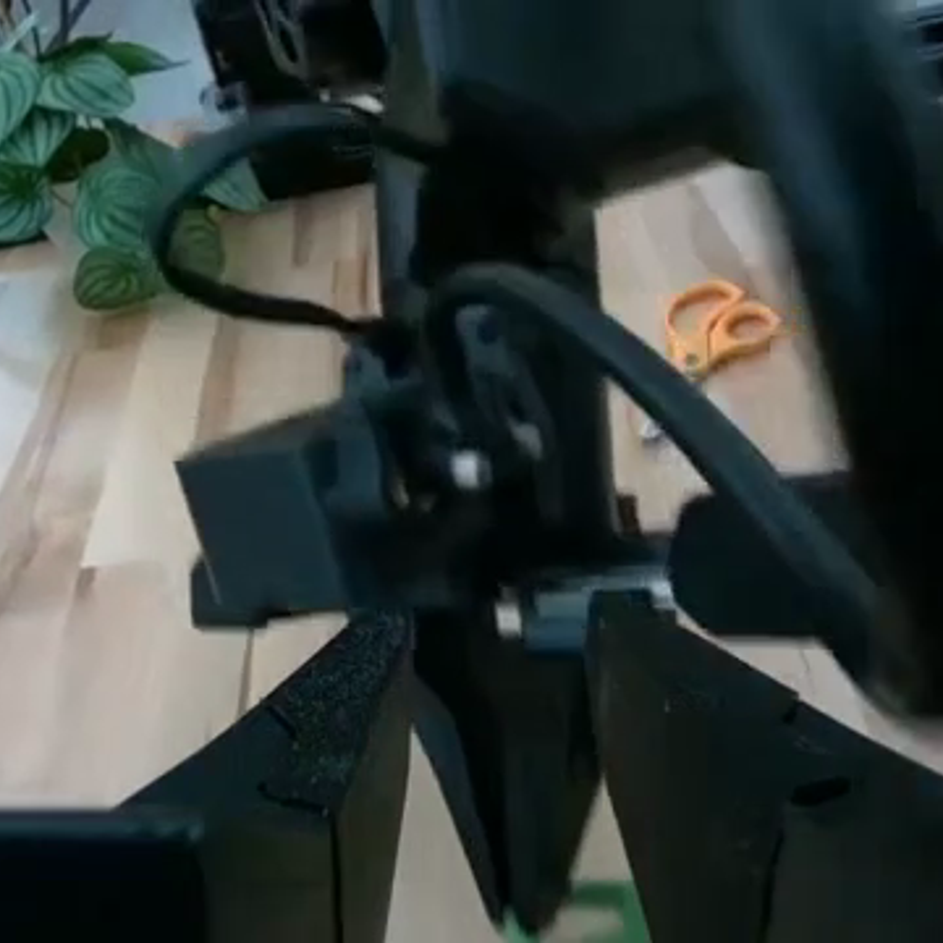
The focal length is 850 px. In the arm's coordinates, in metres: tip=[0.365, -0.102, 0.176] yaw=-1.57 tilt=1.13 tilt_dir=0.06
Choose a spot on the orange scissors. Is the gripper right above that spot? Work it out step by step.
Orange scissors: pixel (737, 328)
Where the gripper would land: (542, 922)
Gap right in the image ≈ 0.127 m
Gap up in the image ≈ 0.297 m
Image right, in the arm's axes = (cos(yaw), sin(yaw)) = (cos(-1.57), sin(-1.57)) = (0.001, -1.000)
Image up, in the arm's axes = (-sin(yaw), cos(yaw)) = (1.000, 0.001)
Move = gap right × image right + gap up × image up = 0.127 × (0.001, -1.000) + 0.297 × (1.000, 0.001) = (0.297, -0.127) m
Target = tip + move = (0.365, -0.102) + (0.297, -0.127) = (0.662, -0.229) m
Distance to move = √(0.297² + (-0.127)²) = 0.323 m
Lined up (within 0.02 m)? 0.323 ≥ 0.02, so no
